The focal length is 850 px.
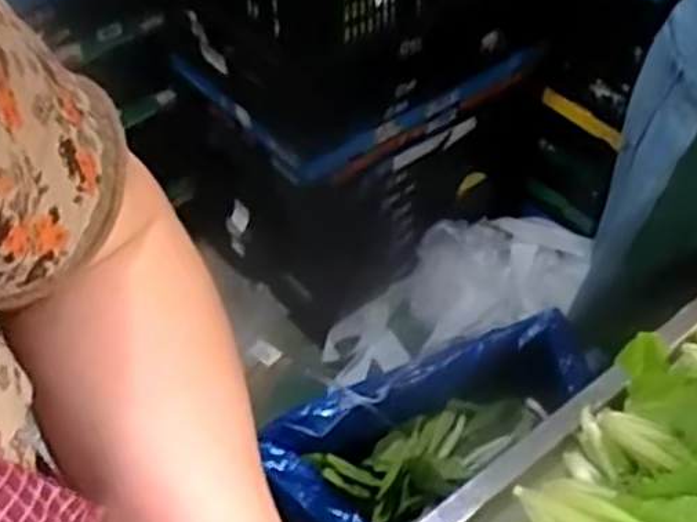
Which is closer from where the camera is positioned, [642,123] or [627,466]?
[627,466]

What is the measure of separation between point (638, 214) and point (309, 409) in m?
0.45

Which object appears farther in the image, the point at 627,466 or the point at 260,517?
the point at 627,466

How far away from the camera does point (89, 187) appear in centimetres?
34.1

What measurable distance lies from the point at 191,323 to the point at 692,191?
704 millimetres

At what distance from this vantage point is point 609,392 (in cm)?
61.9

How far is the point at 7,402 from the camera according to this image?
0.863 ft

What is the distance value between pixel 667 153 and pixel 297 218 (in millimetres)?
714

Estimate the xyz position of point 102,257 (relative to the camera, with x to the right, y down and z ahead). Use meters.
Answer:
(-0.101, -0.001, 0.370)

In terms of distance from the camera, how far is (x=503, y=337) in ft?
3.12

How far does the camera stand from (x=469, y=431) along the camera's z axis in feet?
2.94

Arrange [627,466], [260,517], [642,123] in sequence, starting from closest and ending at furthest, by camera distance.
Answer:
[260,517]
[627,466]
[642,123]

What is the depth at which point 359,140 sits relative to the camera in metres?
1.33

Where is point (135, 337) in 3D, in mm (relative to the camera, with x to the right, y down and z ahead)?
(-88, 33, 369)

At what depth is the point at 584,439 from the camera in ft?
1.97

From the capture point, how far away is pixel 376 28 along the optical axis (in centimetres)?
124.4

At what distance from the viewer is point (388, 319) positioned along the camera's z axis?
152.2 centimetres

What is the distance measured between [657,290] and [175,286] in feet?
2.39

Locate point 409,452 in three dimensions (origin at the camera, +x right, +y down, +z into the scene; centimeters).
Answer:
(6.4, 20.0, 87.4)

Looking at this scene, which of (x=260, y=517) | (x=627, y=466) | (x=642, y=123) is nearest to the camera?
(x=260, y=517)

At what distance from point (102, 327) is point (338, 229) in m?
1.12

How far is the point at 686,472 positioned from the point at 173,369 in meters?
0.31
